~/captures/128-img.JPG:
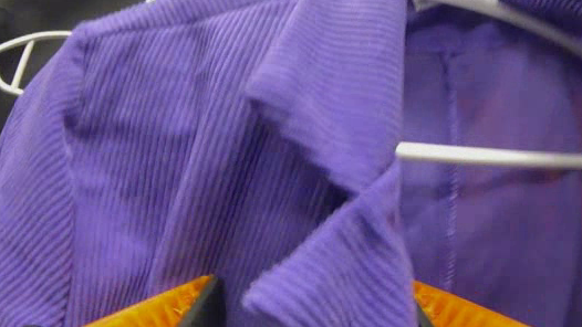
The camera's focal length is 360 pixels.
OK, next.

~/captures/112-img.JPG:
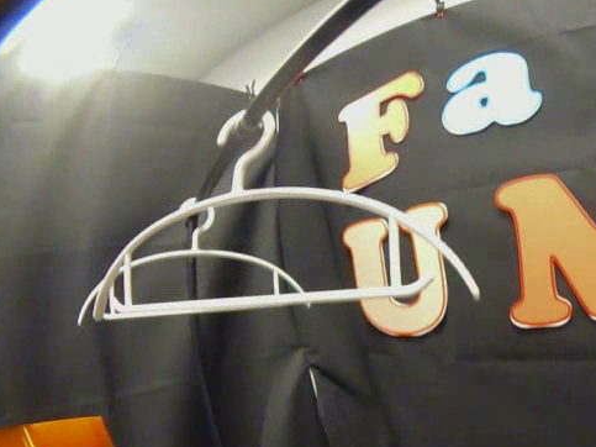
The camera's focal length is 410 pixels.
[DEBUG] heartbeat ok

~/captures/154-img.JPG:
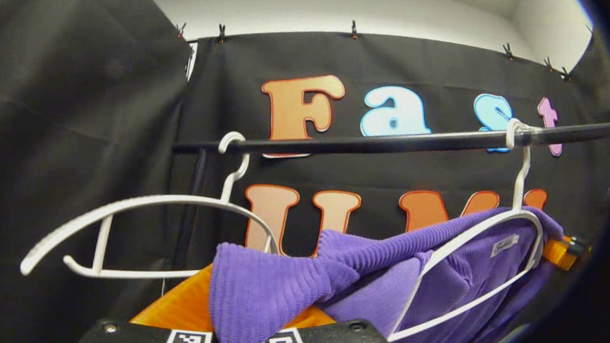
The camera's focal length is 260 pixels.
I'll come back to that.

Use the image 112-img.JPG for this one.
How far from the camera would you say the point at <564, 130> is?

24.5 inches

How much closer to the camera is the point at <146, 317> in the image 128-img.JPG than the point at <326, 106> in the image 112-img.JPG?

46.3 inches

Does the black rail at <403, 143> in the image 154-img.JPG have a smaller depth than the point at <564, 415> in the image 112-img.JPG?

yes

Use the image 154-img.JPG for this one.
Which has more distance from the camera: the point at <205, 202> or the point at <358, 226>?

the point at <358, 226>

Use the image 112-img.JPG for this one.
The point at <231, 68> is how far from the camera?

94.9 inches

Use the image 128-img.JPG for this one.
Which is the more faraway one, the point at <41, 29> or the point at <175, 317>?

the point at <41, 29>

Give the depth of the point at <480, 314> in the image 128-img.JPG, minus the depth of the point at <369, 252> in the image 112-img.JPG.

-35.1 inches

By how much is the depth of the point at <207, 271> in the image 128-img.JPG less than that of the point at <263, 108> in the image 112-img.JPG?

8.5 inches

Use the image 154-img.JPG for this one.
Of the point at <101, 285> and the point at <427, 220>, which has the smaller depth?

the point at <101, 285>

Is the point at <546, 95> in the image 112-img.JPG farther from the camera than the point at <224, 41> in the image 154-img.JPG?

no

